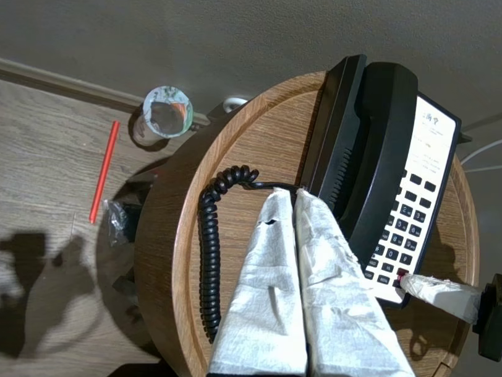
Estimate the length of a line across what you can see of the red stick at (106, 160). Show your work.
Physical size ≈ 23.7 cm
Edges: (90, 222), (117, 121)
Size in pixels = sqrt((117 - 90)^2 + (222 - 121)^2) = 105 px
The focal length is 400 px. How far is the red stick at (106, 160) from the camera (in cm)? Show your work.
Distance from the camera = focal length * physical size / size in pixels = 400 * 23.7 / 105 = 90.3 cm
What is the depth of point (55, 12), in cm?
51.6
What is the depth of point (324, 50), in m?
0.535
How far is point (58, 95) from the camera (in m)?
0.830
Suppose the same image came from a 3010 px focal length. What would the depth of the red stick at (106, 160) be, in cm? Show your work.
Distance from the camera = focal length * physical size / size in pixels = 3010 * 23.7 / 105 = 679.4 cm
